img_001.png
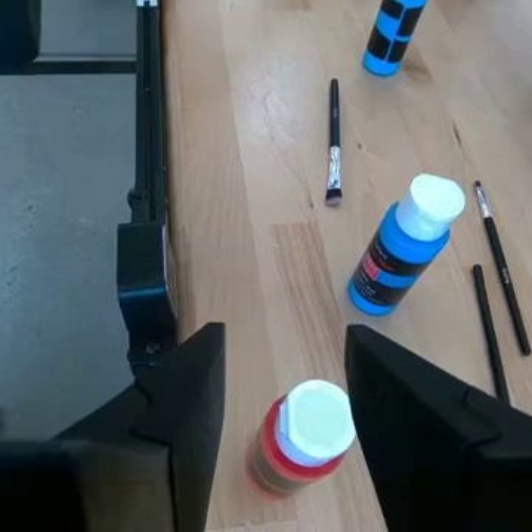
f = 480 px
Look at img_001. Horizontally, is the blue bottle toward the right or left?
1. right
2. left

1. right

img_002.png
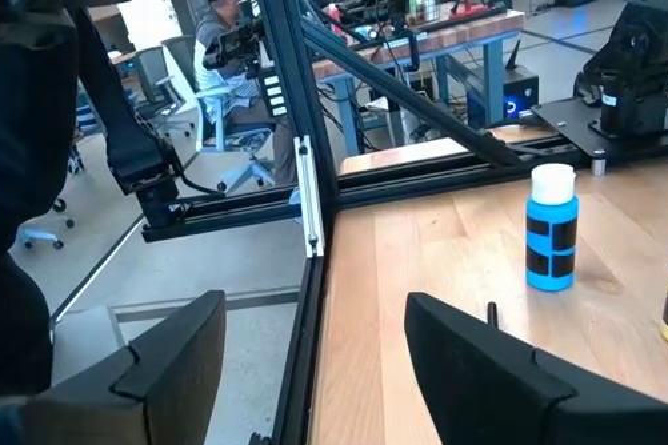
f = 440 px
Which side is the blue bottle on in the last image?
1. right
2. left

1. right

